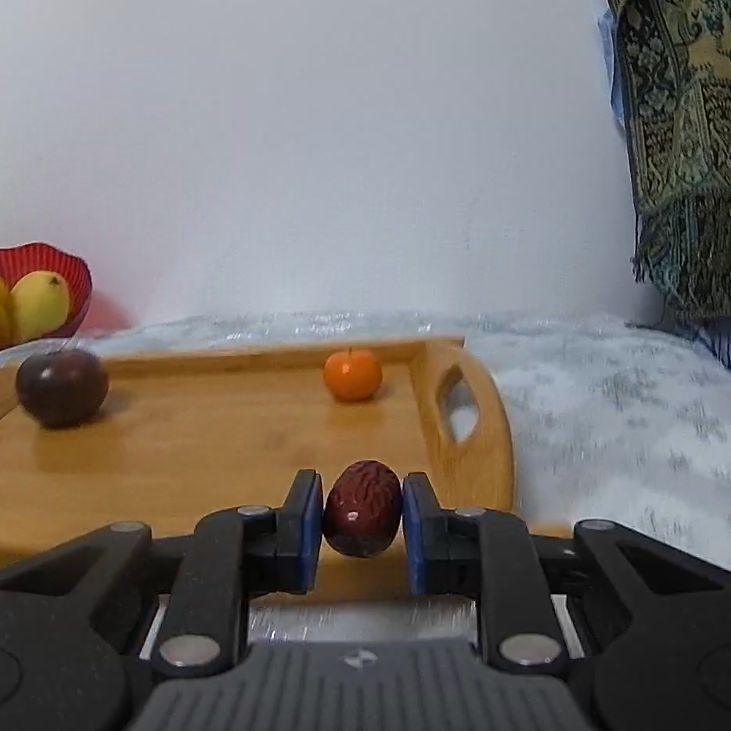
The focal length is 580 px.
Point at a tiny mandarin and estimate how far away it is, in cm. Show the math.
Location: (354, 375)
Edges: (322, 375), (382, 375)
Size in pixels = 382 - 322 = 60 px
True size ≈ 3.7 cm
Depth = focal length · true size / size in pixels = 580 · 3.7 / 60 = 35.8 cm
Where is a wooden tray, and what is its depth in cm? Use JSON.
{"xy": [193, 435], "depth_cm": 33.1}
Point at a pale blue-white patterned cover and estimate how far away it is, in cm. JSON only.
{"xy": [632, 428], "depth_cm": 32.3}
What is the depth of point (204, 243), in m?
0.73
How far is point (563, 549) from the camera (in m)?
0.09
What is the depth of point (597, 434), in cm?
31.9
